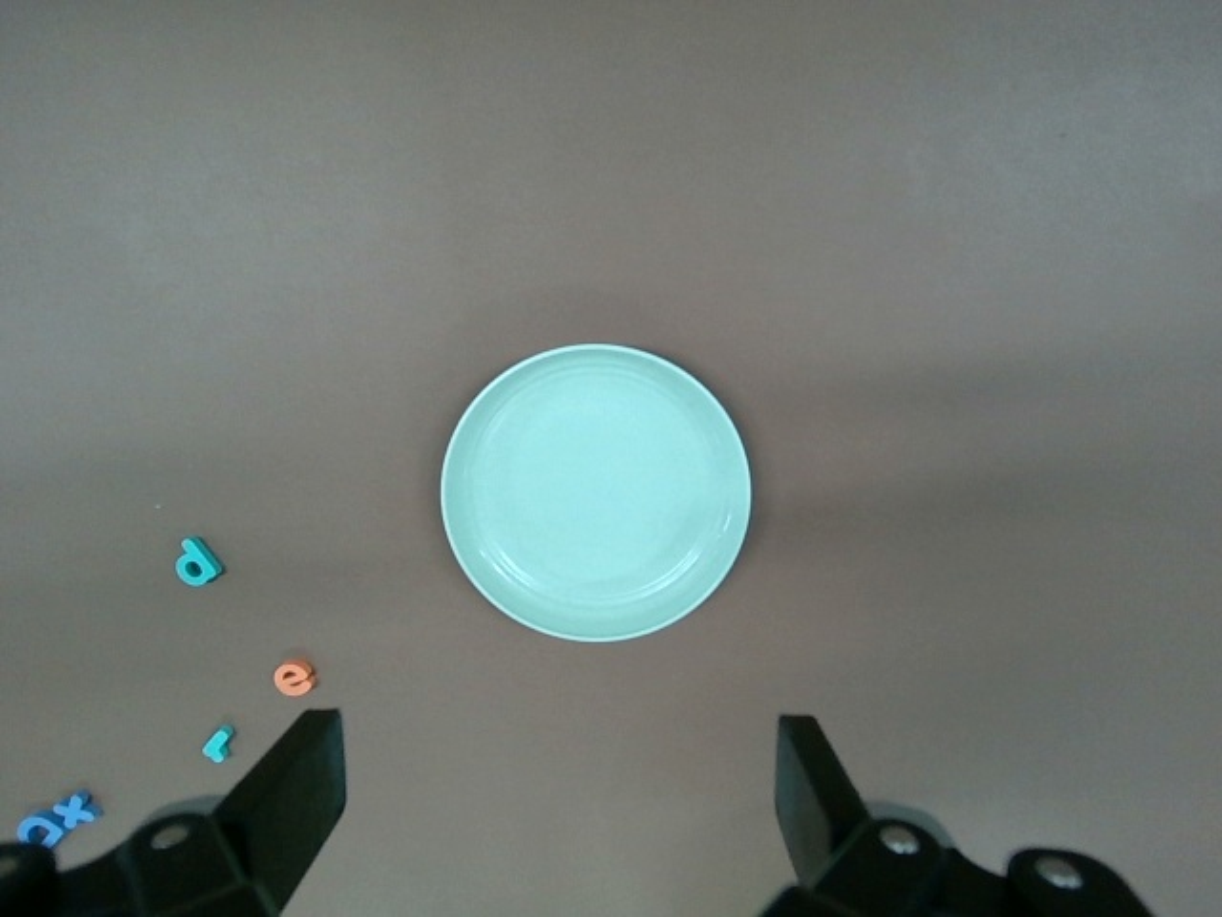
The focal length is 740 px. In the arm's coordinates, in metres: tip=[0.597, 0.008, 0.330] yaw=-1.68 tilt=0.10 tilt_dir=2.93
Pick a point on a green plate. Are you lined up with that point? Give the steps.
Green plate: at (596, 476)
Going straight down, the gripper lands at: (599, 444)
Gap right in the picture ~ -0.003 m
Gap up in the picture ~ -0.021 m
Picture right, in the arm's axes = (cos(yaw), sin(yaw)) = (cos(-1.68), sin(-1.68)) = (-0.109, -0.994)
Picture up, in the arm's axes = (-sin(yaw), cos(yaw)) = (0.994, -0.109)
Move = gap right * picture right + gap up * picture up = -0.003 * (-0.109, -0.994) + (-0.021) * (0.994, -0.109) = (-0.021, 0.005) m
Goal = tip + move = (0.597, 0.008) + (-0.021, 0.005) = (0.576, 0.013) m
Distance to move = sqrt((-0.021)**2 + 0.005**2) = 0.022 m
Lined up (within 0.02 m)? 0.022 >= 0.02, so no
